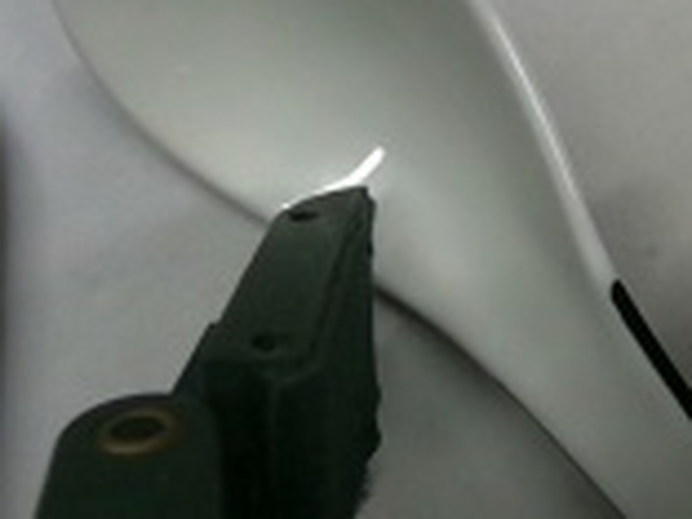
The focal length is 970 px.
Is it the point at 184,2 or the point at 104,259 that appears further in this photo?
the point at 104,259

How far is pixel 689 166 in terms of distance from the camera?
0.109 meters

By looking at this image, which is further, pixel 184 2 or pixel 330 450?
pixel 184 2

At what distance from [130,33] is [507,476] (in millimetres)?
62

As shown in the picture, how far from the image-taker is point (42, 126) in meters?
0.117

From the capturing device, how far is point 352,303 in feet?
0.263

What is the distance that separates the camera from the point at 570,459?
0.355 ft

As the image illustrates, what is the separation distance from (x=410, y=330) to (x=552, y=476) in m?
0.023

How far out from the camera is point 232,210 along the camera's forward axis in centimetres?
11.2

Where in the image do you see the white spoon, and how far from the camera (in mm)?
[419, 201], 93 mm

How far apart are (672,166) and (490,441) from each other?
38 millimetres

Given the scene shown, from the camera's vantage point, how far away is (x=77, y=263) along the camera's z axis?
11.6 cm

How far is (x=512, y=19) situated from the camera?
4.45 inches

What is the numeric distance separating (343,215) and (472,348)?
0.85 inches

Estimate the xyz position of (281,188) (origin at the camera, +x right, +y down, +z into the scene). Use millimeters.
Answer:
(-6, -7, 99)

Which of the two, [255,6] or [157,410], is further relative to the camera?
[255,6]

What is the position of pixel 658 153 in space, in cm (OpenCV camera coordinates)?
(3.7, -1.3, 11.0)

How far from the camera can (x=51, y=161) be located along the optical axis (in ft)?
0.384
